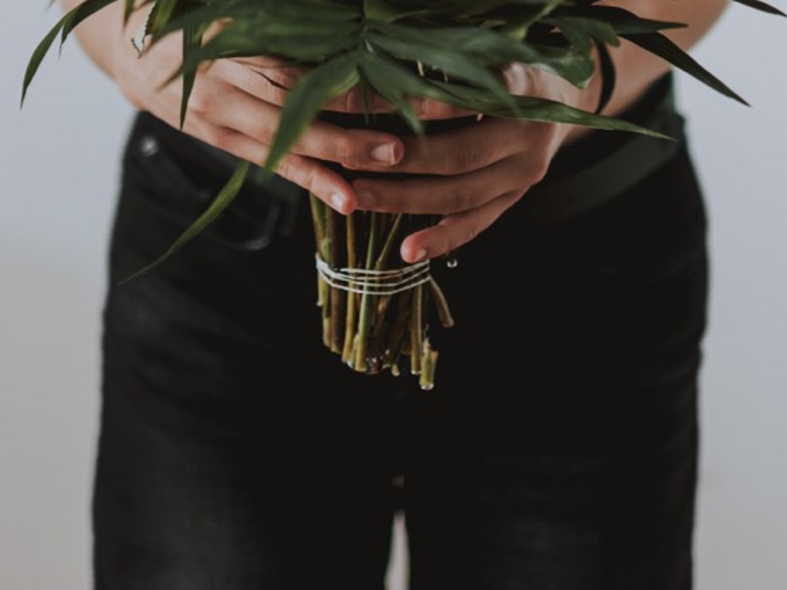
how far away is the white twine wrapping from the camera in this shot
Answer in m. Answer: 1.015 m
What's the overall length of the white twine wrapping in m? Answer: 0.056 m
